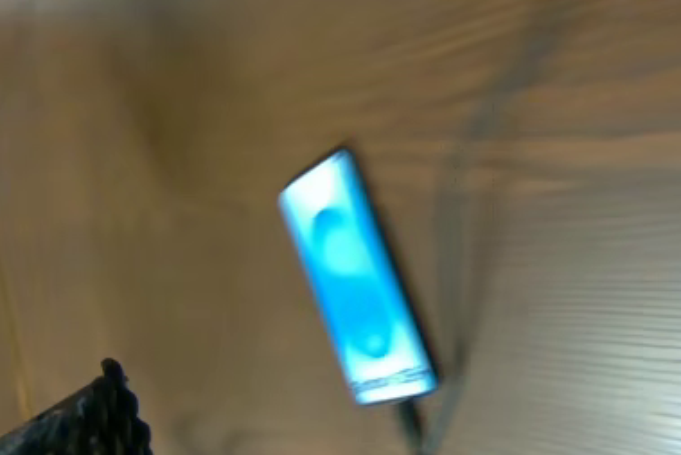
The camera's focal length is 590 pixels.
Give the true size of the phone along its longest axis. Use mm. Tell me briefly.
Tip to tip, the phone measures about 158mm.

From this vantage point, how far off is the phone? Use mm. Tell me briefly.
The scene depth at the phone is 377mm.

